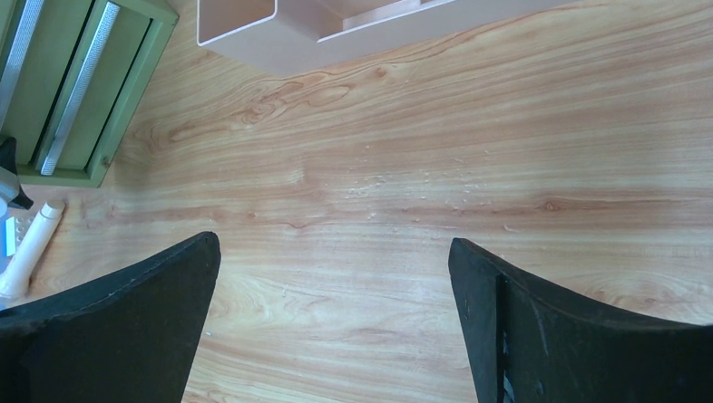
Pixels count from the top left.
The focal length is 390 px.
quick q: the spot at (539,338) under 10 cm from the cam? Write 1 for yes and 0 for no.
1
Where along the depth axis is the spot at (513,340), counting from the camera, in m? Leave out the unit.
0.090
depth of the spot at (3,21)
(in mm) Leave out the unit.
359
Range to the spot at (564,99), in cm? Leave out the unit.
23.8
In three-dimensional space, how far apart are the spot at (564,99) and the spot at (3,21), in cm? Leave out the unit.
49.3
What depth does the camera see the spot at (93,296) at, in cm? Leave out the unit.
8.4
